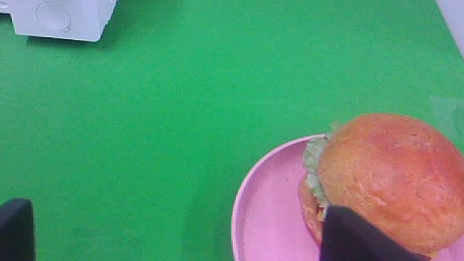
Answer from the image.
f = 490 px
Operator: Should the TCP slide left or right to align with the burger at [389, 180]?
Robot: Right
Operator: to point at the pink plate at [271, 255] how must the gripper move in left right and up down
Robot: 70 millimeters right, 161 millimeters down
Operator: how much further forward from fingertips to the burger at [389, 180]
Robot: Approx. 165 millimeters
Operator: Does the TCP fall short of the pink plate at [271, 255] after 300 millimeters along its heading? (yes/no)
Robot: No
